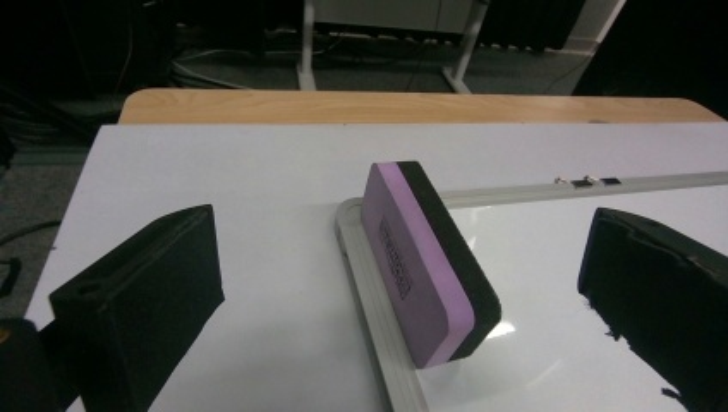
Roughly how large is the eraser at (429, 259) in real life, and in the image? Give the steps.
True span ≈ 10.9 cm
Opposite edges: (395, 164), (464, 356)
Span in pixels = √((464 - 395)² + (356 - 164)²) = 204 px
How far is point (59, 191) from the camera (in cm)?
105.4
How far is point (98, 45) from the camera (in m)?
1.195
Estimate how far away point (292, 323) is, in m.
0.204
